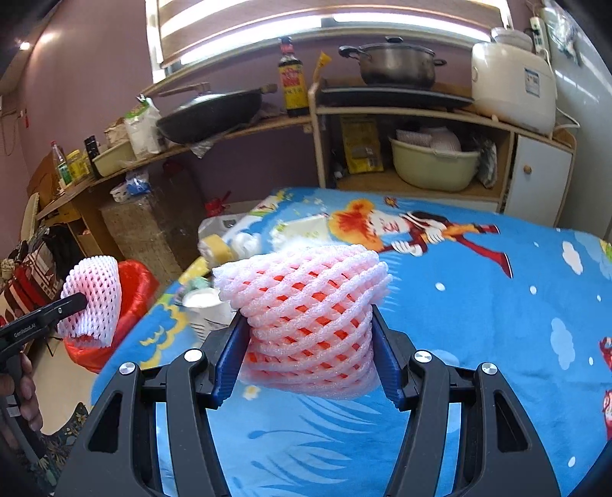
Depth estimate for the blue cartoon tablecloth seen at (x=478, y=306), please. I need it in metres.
0.235
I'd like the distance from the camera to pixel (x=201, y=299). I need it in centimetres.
20.4
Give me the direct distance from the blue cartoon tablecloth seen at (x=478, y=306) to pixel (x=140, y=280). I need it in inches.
21.6
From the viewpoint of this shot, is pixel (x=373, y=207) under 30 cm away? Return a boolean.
False
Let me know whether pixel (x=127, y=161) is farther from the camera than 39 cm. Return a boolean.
True
